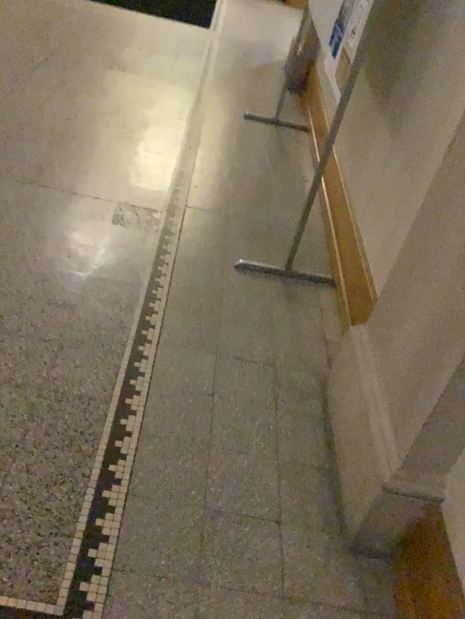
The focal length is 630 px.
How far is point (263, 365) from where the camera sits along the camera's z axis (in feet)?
6.94

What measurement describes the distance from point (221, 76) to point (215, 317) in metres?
2.93

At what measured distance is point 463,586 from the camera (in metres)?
1.35

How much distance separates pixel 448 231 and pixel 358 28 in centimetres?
106

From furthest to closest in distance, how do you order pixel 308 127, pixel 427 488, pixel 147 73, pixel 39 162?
pixel 147 73
pixel 308 127
pixel 39 162
pixel 427 488

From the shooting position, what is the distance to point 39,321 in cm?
204

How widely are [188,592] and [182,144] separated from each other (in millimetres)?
2512

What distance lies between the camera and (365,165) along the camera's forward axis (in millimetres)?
2780

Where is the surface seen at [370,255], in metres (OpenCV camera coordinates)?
(0.53, -0.21, 2.45)

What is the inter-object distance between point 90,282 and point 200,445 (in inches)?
31.2

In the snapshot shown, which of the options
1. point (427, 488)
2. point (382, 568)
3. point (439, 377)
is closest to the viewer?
point (439, 377)

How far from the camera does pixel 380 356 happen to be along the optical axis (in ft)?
5.75

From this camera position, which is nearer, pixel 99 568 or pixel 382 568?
pixel 99 568

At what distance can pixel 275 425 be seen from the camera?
191 cm

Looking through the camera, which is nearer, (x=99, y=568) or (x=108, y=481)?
(x=99, y=568)

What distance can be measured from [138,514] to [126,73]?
3351 millimetres

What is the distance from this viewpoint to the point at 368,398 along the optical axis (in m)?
1.75

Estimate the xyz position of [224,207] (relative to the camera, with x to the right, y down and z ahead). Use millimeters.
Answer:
(-37, -480, 2948)

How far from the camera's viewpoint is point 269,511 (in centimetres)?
167

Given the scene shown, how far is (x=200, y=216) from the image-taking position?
111 inches

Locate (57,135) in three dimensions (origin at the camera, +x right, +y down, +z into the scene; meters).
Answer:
(-0.89, -0.88, 3.15)

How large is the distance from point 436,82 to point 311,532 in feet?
4.81

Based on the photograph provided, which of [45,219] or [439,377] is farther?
[45,219]
